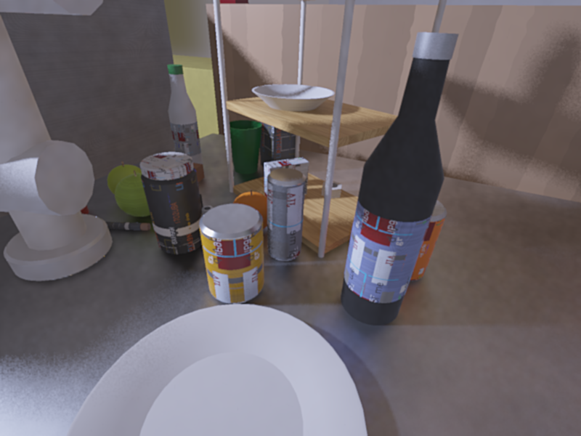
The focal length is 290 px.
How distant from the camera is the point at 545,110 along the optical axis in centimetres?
63.9

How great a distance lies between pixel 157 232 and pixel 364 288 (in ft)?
1.001

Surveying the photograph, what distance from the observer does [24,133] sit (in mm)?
336

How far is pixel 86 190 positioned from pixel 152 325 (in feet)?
0.709

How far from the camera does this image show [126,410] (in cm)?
26.0

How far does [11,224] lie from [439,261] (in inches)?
28.43

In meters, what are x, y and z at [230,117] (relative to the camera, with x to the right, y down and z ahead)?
(-0.202, -0.339, 0.989)

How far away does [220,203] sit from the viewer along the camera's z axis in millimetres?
596

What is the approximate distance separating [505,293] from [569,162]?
1.558 ft

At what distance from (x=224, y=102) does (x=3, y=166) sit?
0.328m

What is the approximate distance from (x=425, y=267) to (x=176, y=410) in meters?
0.344

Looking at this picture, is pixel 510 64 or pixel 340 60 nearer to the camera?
pixel 340 60

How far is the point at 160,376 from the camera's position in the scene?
28.9cm

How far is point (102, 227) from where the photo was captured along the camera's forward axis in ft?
1.477

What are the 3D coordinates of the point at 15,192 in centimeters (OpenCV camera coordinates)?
(-31.8, -2.9, 34.0)

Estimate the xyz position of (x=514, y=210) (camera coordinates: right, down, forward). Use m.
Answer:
(0.466, -0.016, 0.612)

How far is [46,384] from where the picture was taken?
0.287m

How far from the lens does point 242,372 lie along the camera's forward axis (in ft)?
0.981

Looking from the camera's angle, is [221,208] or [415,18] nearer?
[221,208]

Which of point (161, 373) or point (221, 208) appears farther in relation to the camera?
point (221, 208)

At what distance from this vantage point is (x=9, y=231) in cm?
49.3
